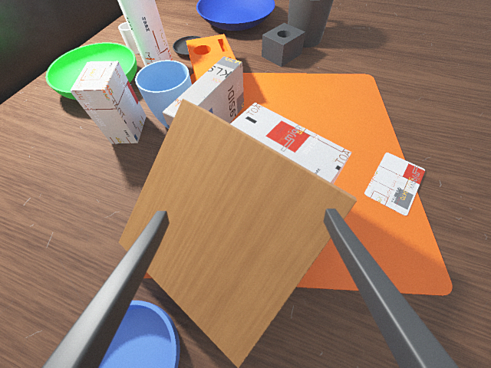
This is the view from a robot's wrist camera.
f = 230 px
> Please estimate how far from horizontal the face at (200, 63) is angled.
about 0 degrees
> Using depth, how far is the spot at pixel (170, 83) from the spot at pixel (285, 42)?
about 0.226 m
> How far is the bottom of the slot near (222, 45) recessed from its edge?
about 0.010 m
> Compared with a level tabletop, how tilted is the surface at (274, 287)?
about 39 degrees
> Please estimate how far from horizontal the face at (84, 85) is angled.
about 0 degrees
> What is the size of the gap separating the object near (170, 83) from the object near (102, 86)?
about 0.020 m
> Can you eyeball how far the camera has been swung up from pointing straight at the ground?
about 31 degrees
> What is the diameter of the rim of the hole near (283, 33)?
about 0.026 m
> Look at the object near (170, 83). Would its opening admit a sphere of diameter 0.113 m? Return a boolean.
false
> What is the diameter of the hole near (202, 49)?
about 0.032 m
